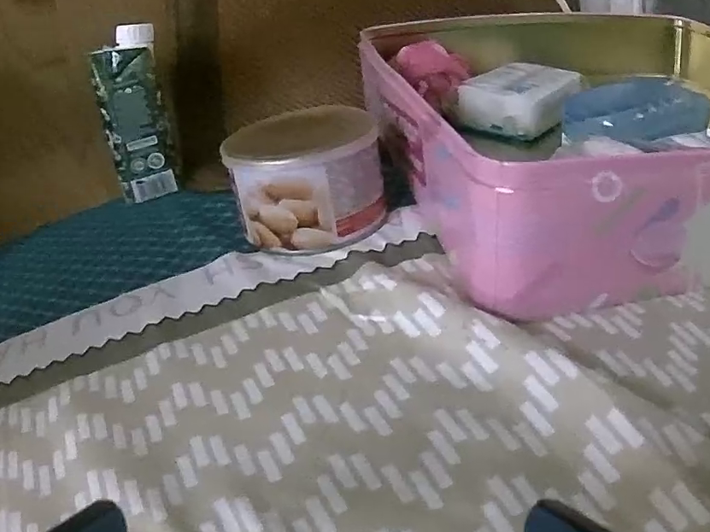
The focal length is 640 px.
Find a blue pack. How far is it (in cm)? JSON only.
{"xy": [635, 109], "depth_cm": 34.6}
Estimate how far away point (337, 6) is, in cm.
45.3
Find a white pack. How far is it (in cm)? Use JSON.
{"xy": [515, 96], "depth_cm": 37.9}
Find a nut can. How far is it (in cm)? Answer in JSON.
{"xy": [310, 182], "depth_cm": 29.7}
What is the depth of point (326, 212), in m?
0.31
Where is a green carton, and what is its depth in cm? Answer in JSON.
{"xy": [139, 114], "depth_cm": 40.2}
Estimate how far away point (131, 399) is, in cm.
24.5
